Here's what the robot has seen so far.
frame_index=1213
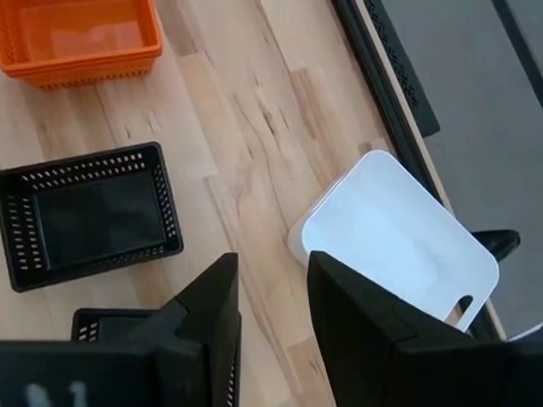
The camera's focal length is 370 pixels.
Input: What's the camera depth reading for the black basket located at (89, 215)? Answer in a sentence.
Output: The distance from the camera to the black basket located at (89, 215) is 36.9 cm.
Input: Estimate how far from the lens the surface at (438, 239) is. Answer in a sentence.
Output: Relative to the camera, the surface at (438, 239) sits at a depth of 43.8 cm.
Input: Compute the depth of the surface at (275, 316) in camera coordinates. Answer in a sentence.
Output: Along the camera's viewing axis, the surface at (275, 316) is 41.2 cm out.
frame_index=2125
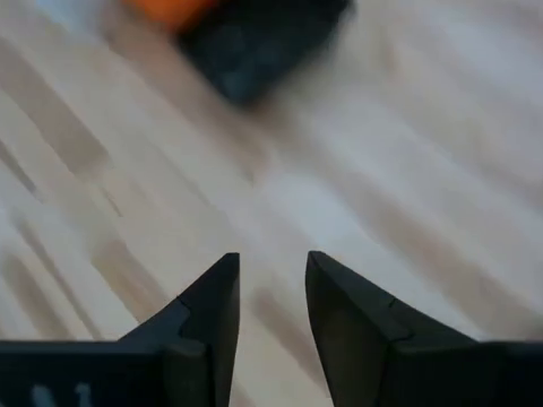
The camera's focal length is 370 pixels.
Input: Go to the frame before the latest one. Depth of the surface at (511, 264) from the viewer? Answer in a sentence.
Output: Along the camera's viewing axis, the surface at (511, 264) is 148.1 cm out.
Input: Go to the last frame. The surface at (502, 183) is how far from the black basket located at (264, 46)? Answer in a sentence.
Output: The estimated distance from the surface at (502, 183) to the black basket located at (264, 46) is 25.9 cm.
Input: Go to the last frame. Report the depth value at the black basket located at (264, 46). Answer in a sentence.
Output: The black basket located at (264, 46) sits 38.1 cm from the camera.
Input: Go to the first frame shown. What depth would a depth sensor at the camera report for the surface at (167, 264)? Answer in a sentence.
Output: In camera coordinates, the surface at (167, 264) has a depth of 38.9 cm.
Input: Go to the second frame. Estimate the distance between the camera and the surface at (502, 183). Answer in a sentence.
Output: Along the camera's viewing axis, the surface at (502, 183) is 33.9 cm out.
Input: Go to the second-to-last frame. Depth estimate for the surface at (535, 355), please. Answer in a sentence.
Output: The surface at (535, 355) sits 3.7 cm from the camera.
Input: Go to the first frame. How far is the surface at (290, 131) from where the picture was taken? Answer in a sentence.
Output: The surface at (290, 131) is at a depth of 45.2 cm.
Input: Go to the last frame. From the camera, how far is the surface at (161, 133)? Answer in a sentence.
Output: The range from the camera to the surface at (161, 133) is 37.2 cm.
